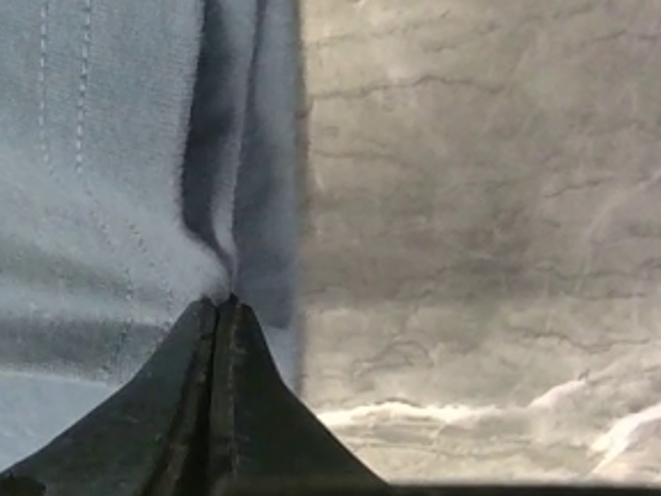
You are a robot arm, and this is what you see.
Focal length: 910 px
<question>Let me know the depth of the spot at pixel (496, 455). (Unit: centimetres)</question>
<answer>Around 17.9 centimetres</answer>
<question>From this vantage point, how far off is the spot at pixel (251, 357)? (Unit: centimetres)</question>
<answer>Around 11.7 centimetres</answer>
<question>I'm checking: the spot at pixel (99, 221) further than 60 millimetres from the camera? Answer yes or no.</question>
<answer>Yes</answer>
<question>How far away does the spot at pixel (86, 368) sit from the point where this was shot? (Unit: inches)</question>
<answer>Around 6.8 inches</answer>
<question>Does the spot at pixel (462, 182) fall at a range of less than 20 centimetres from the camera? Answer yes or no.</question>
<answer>Yes</answer>
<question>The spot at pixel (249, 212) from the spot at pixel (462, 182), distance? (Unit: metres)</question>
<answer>Around 0.033 metres</answer>
